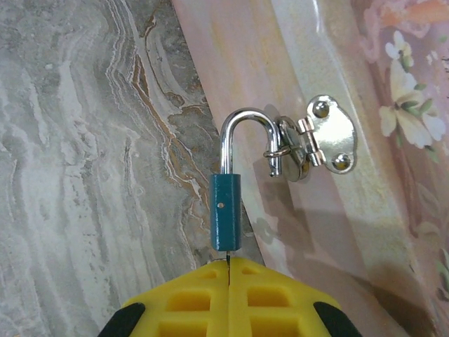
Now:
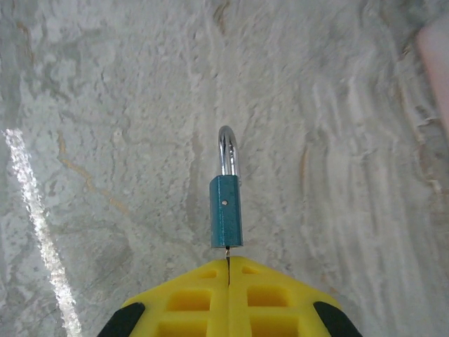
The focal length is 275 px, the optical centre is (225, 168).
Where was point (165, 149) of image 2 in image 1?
out of view
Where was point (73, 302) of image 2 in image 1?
out of view
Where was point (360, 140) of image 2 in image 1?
[79, 144]
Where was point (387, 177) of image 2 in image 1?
[122, 186]
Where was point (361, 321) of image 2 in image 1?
out of view
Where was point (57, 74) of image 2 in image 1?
out of view
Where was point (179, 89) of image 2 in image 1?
out of view
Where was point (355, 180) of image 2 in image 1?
[70, 198]
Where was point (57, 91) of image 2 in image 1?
out of view
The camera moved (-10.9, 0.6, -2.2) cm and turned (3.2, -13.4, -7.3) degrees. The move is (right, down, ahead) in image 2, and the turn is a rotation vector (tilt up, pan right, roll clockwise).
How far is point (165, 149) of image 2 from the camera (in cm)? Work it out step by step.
Match in image 1: out of view, so can't triangulate
Depth ≈ 12.9 cm
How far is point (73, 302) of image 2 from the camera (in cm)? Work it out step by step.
Match in image 1: out of view, so can't triangulate
Depth ≈ 11.1 cm
